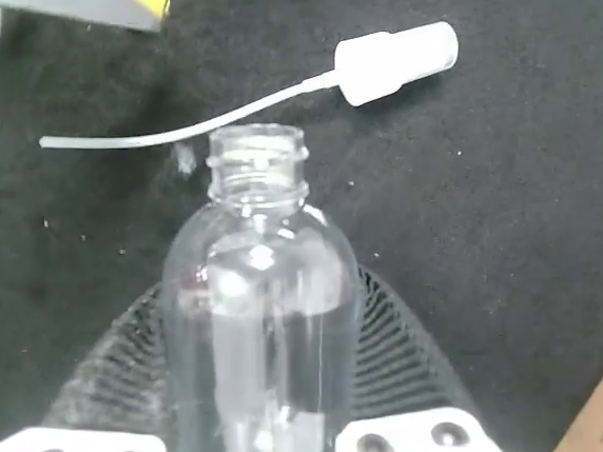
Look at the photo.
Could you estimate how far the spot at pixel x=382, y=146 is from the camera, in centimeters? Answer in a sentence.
Looking through the camera, the spot at pixel x=382, y=146 is about 17.9 cm away.
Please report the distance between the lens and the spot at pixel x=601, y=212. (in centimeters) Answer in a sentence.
The camera sees the spot at pixel x=601, y=212 at a depth of 18.6 cm.
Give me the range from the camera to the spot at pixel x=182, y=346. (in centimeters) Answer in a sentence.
In camera coordinates, the spot at pixel x=182, y=346 has a depth of 9.9 cm.
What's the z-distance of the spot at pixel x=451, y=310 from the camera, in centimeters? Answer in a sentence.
Measured from the camera, the spot at pixel x=451, y=310 is 17.2 cm away.
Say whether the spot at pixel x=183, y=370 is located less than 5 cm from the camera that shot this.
no
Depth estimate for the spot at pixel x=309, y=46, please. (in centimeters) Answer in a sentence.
The z-distance from the camera to the spot at pixel x=309, y=46 is 18.2 cm.
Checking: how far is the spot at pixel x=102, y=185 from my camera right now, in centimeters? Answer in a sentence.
As far as I can tell, the spot at pixel x=102, y=185 is 16.4 cm from the camera.
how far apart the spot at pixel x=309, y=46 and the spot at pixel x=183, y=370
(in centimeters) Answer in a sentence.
From the spot at pixel x=309, y=46 to the spot at pixel x=183, y=370 it is 13.2 cm.
